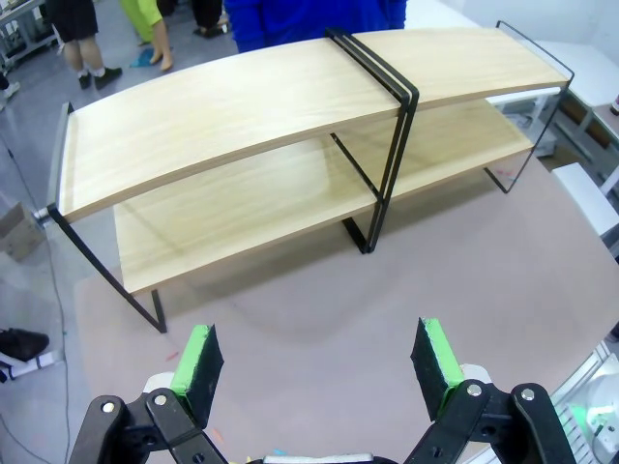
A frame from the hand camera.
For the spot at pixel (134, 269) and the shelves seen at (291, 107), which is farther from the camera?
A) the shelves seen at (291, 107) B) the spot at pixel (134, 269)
B
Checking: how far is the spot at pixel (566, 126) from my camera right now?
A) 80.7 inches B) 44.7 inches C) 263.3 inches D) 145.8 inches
A
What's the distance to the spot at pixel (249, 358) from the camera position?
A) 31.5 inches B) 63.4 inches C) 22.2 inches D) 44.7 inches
C
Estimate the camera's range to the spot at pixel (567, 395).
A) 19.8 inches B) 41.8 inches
A
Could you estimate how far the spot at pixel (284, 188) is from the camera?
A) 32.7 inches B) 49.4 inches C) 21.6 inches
C
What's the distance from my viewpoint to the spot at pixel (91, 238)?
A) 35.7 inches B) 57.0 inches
B
